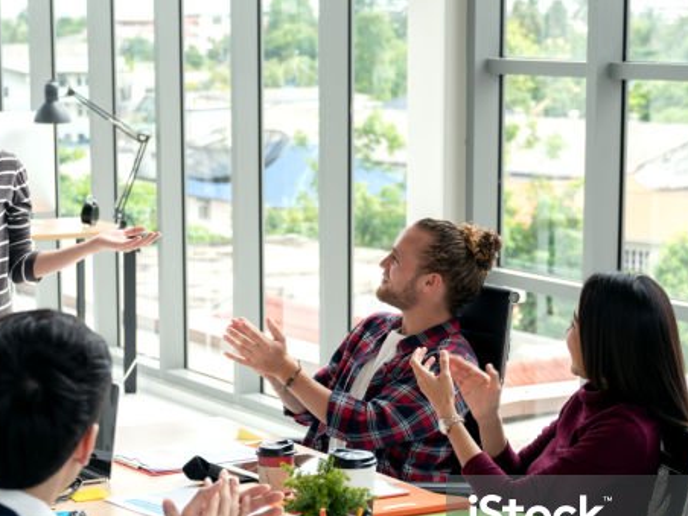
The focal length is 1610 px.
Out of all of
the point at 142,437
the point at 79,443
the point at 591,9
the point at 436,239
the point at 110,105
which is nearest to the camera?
the point at 79,443

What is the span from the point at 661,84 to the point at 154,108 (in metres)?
3.06

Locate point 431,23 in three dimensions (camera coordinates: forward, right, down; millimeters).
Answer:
(5642, 301, -807)

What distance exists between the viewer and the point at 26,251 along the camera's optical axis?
15.3 feet

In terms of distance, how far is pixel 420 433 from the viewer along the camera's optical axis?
3.65 meters

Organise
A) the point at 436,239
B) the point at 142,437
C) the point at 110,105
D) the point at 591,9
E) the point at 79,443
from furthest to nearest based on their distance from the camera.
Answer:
the point at 110,105, the point at 142,437, the point at 591,9, the point at 436,239, the point at 79,443

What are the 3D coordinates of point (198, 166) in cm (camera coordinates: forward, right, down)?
(731, -66, -41)

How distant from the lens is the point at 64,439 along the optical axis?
1963 millimetres

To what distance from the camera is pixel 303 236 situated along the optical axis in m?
6.65

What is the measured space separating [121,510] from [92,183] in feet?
16.7

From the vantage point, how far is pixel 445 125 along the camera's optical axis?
5617 millimetres

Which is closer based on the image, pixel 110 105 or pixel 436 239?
pixel 436 239

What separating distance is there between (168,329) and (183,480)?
14.2ft

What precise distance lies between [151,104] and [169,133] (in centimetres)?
26

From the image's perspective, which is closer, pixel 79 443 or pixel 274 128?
pixel 79 443

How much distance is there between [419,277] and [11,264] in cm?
147

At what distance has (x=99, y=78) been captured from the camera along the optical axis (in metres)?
7.86

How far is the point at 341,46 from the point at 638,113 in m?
1.46

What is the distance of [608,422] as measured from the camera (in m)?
3.11

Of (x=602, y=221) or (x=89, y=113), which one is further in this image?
(x=89, y=113)

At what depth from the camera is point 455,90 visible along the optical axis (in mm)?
5646

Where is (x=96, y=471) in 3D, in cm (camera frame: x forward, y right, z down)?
(330, -51, 44)

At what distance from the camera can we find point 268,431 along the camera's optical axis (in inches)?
263
